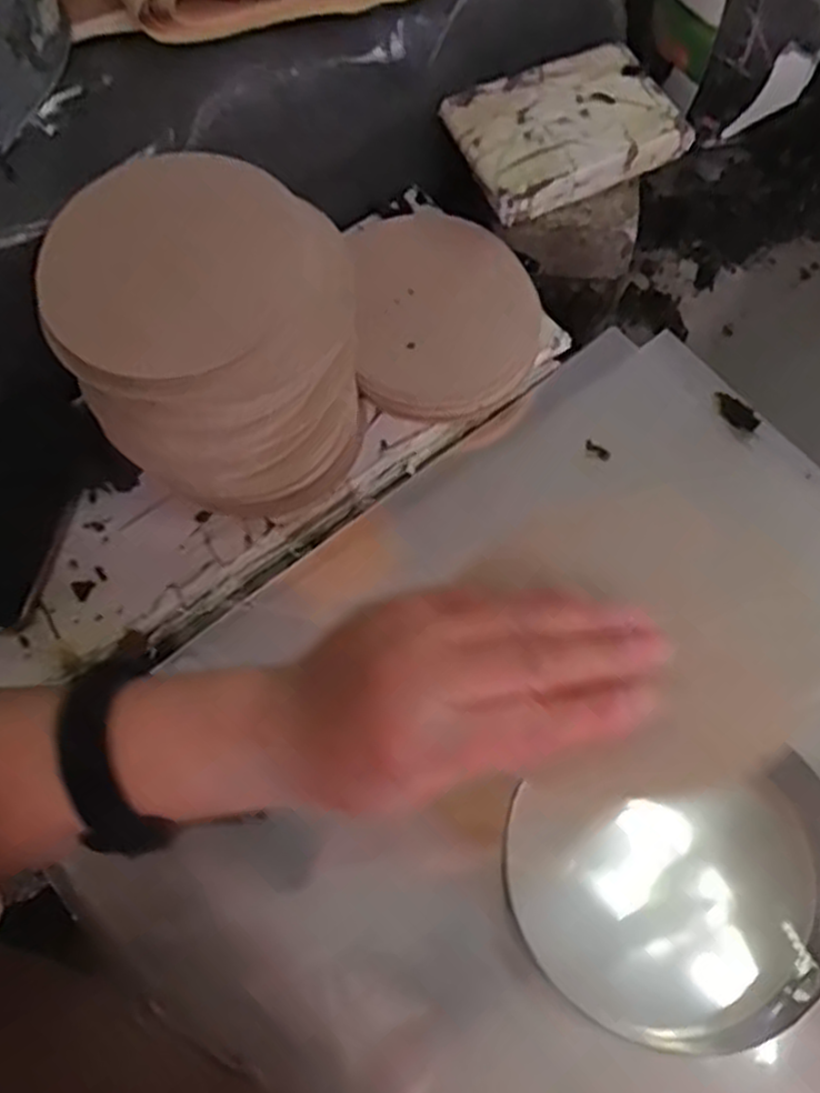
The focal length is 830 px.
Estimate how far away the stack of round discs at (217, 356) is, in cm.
49.4
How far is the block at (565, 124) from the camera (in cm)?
56.9
